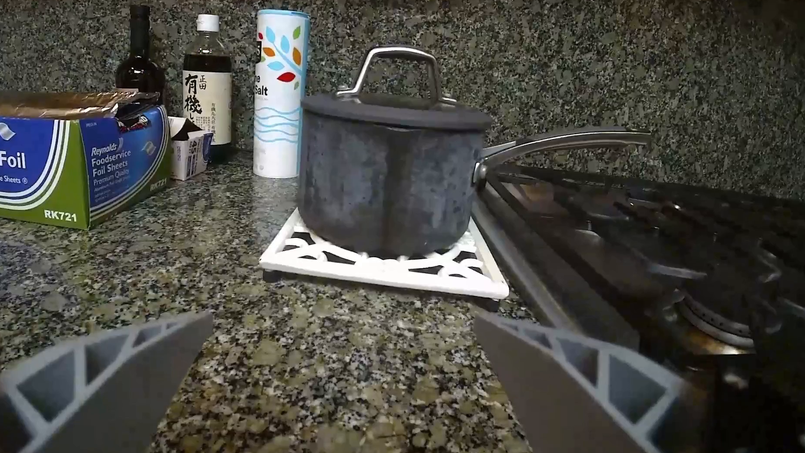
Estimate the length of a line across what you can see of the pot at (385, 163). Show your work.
Actual span: about 13.3 cm
Opposite edges: (302, 130), (476, 170)
Span in pixels = sqrt((476 - 302)^2 + (170 - 130)^2) = 179 px
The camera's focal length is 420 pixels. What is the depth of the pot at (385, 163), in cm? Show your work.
Distance from the camera = focal length * actual span / span in pixels = 420 * 13.3 / 179 = 31.2 cm
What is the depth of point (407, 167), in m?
0.284
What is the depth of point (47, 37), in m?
0.656
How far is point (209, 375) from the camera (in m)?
0.208
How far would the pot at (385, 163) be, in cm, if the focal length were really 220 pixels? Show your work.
Distance from the camera = focal length * actual span / span in pixels = 220 * 13.3 / 179 = 16.3 cm
